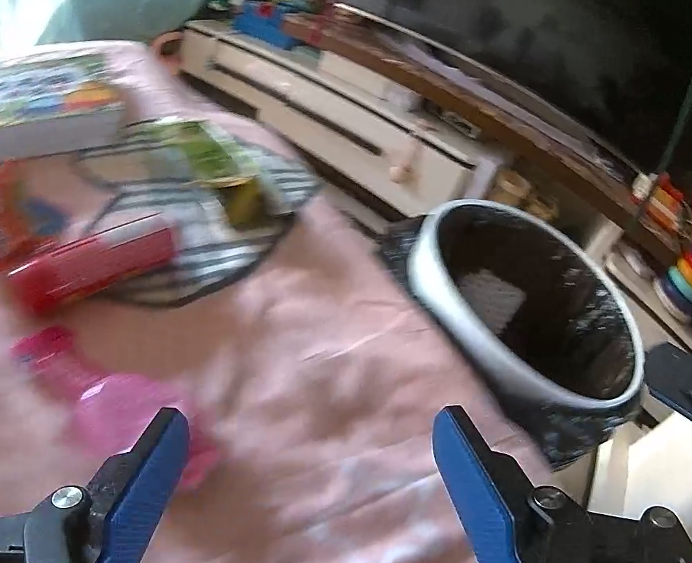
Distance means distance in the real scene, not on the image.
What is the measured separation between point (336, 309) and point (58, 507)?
0.188m

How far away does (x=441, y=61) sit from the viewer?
1124 millimetres

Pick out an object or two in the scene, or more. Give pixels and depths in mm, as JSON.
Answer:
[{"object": "red pack", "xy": [91, 268], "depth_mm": 181}, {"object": "pink bottle", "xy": [104, 393], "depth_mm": 147}, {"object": "bin", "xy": [433, 289], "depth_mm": 254}, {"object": "green carton", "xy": [216, 170], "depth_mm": 262}, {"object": "orange wrapper", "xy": [1, 227], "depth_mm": 173}]

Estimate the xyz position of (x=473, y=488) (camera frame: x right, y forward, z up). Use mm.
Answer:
(30, 86, -46)

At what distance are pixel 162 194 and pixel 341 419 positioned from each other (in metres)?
0.188

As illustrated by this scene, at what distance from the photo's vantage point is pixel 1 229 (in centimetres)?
17.3

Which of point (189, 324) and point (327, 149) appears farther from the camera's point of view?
point (327, 149)

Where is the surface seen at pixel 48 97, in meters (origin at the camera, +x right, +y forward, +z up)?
(-0.244, 0.274, 0.160)

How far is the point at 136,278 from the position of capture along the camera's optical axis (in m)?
0.212

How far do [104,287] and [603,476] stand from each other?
0.920m

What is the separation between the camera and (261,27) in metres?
1.250

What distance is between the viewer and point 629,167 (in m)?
0.990

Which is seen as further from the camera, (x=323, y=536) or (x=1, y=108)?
(x=1, y=108)

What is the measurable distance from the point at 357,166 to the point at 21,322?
110.9 centimetres

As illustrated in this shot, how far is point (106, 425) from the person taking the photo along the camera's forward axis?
0.467 ft

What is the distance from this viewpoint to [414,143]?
1.072 metres

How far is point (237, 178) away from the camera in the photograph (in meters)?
0.250

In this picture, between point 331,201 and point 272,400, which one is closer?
point 272,400
